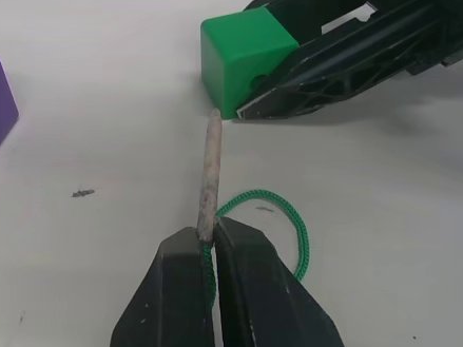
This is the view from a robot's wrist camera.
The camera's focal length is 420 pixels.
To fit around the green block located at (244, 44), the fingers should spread 3.8 centimetres.
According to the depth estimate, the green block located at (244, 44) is 15.2 centimetres from the camera.
